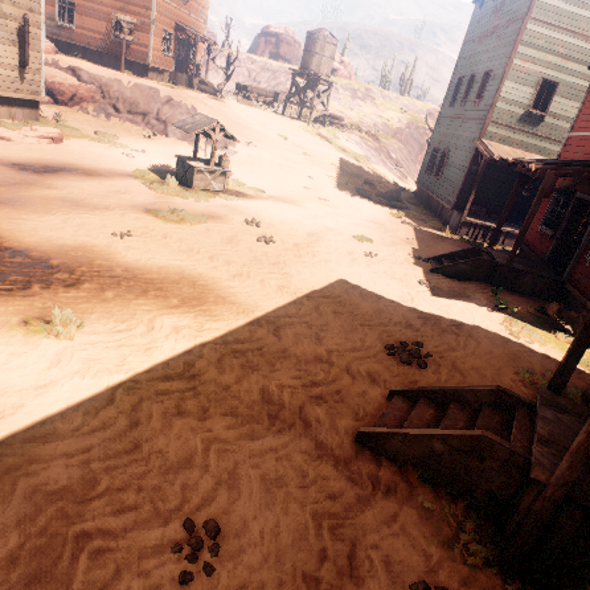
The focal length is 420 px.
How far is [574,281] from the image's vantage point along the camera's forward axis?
10990mm

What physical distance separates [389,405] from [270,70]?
53.8 m

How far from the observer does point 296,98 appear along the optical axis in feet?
147

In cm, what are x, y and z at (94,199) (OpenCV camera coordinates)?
(-507, -245, 1126)

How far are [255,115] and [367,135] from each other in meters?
12.7

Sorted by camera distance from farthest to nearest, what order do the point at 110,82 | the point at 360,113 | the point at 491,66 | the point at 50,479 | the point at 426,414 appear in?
the point at 360,113, the point at 110,82, the point at 491,66, the point at 426,414, the point at 50,479

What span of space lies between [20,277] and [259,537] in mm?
5562

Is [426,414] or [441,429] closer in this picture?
[441,429]

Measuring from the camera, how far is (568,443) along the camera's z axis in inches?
168

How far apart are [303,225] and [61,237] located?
7055 mm

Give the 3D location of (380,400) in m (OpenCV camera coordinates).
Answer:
(1.23, 1.51, 5.98)

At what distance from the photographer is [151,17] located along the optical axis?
28.2 metres

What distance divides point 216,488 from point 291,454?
935mm

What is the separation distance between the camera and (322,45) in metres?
31.9

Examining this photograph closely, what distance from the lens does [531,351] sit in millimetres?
8122

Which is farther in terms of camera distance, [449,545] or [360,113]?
[360,113]

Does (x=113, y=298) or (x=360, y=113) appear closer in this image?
(x=113, y=298)

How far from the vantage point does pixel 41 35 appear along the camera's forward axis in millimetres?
17836

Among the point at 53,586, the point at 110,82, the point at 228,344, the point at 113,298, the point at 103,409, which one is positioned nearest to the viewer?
the point at 53,586

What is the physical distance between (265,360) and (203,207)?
7799 millimetres

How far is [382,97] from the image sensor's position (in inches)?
1923

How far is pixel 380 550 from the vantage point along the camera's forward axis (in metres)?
3.86

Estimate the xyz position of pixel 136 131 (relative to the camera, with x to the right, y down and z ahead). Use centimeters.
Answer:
(-808, -844, 2258)
